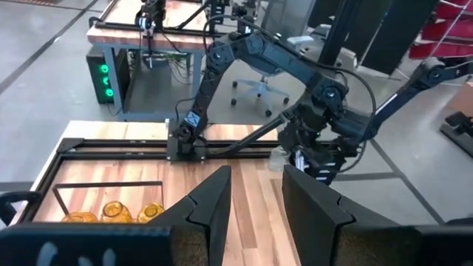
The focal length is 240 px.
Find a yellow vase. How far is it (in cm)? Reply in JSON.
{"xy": [153, 209], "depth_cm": 49.9}
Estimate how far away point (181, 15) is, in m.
1.922
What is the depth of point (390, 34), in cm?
355.5
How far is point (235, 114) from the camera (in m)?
2.379
